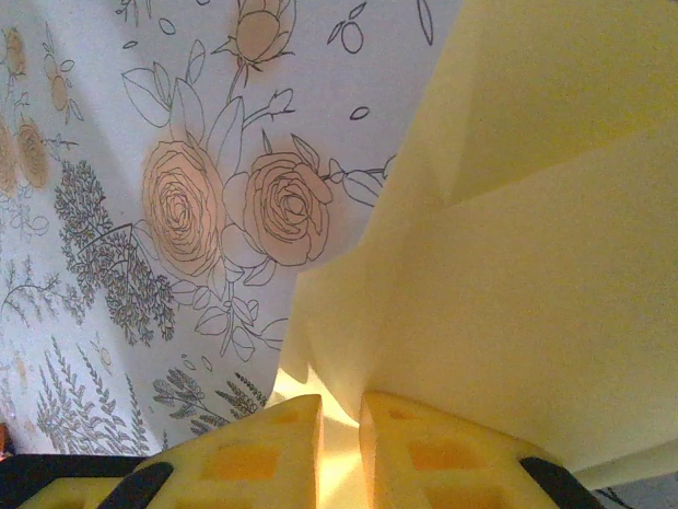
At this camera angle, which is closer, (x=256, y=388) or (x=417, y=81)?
(x=417, y=81)

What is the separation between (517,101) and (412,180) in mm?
21

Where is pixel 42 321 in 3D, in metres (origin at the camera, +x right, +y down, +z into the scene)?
(-0.150, 0.034, 0.214)

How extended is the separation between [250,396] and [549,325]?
8.4cm

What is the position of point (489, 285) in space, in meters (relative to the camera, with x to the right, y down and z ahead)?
(0.024, 0.005, 0.069)

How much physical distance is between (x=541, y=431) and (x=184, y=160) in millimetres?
104

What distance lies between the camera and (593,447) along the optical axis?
0.211 feet

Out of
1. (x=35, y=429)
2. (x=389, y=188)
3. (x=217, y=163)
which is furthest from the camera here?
(x=35, y=429)

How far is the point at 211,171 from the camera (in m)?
0.110

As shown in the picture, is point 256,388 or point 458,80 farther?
point 256,388

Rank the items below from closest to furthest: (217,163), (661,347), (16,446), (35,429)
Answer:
(661,347)
(217,163)
(35,429)
(16,446)

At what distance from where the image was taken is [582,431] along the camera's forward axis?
6.5 centimetres

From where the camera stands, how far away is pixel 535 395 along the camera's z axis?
0.068 meters

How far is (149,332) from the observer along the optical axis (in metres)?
0.148

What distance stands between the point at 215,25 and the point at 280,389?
8.8cm

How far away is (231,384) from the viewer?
12.4 cm

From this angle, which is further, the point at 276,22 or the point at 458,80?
the point at 276,22

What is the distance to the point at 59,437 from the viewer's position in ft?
0.773

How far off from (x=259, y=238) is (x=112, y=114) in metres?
0.073

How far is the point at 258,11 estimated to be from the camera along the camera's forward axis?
0.294 feet

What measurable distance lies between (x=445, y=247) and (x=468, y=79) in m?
0.027

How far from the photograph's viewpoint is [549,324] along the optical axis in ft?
0.212

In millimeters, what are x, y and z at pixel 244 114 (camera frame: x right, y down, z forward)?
(-22, -32, 99)
